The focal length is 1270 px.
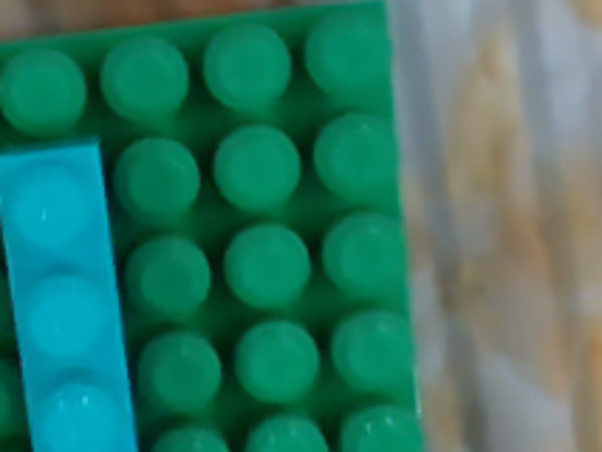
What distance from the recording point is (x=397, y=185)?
0.414 metres

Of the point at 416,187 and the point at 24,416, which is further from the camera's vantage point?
the point at 416,187

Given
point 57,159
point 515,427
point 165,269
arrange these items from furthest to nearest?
point 515,427 → point 165,269 → point 57,159

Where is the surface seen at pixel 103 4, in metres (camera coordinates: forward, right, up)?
(0.421, -0.066, 0.074)

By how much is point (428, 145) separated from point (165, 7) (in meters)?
0.102

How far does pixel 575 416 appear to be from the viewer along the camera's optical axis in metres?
0.473

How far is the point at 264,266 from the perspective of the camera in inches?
15.81

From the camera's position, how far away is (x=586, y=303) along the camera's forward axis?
46.7 cm

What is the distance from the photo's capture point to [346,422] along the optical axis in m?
0.422

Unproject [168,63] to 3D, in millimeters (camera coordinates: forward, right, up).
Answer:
(386, -40, 50)

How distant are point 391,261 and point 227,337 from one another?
0.059 m

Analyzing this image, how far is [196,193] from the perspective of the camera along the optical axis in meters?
0.396

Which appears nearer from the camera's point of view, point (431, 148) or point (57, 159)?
point (57, 159)

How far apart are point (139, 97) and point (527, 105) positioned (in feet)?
0.467

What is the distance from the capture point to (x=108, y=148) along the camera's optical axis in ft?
1.307

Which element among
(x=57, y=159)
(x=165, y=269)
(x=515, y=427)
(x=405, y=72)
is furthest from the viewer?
(x=515, y=427)

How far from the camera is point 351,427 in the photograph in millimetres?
419

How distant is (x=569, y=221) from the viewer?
46.1cm

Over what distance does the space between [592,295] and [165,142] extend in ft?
0.557

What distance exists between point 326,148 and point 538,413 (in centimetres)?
13.9

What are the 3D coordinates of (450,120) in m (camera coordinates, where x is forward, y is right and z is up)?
(0.447, 0.051, 0.037)

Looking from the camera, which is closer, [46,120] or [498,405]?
[46,120]
